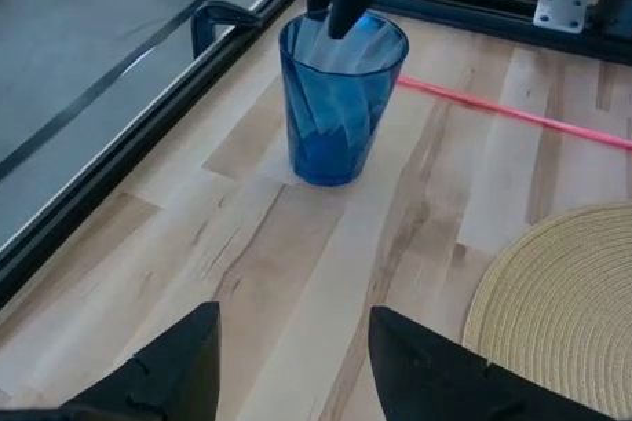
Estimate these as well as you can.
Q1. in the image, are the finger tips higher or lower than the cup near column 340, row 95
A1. lower

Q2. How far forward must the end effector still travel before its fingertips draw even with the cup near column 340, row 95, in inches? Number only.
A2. 9.0

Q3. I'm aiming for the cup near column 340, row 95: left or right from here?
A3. right

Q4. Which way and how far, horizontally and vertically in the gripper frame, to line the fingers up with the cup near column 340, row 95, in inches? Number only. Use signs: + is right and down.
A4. (1.8, -1.9)

